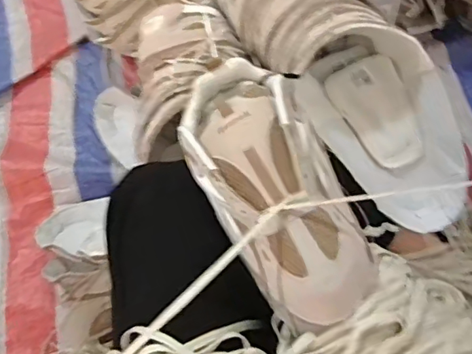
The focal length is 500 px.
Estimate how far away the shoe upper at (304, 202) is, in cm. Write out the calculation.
Endpoints: (207, 73), (347, 319)
Physical span ≈ 26.4 cm
Span in the image = √((347 - 207)² + (319 - 73)²) = 283 px
Depth = focal length × physical span / span in the image = 500 × 26.4 / 283 = 46.6 cm
